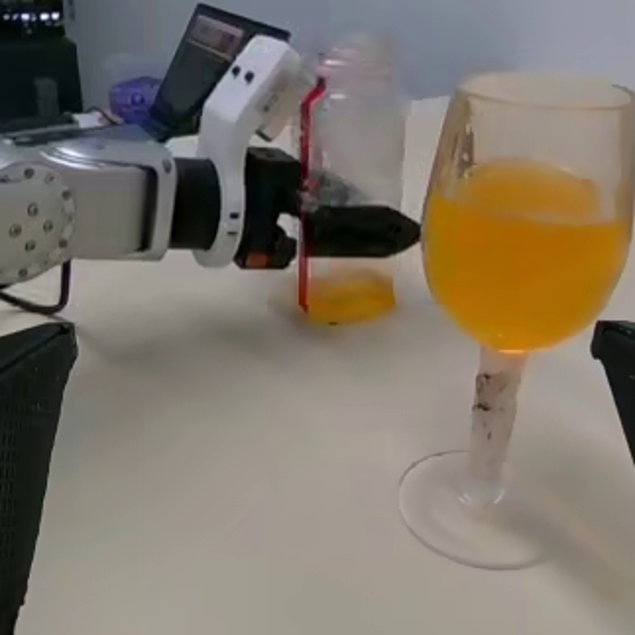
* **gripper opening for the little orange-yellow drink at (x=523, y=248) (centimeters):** 6.3
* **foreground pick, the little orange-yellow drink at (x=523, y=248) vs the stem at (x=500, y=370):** little orange-yellow drink
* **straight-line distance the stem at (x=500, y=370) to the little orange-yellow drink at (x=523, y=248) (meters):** 0.057
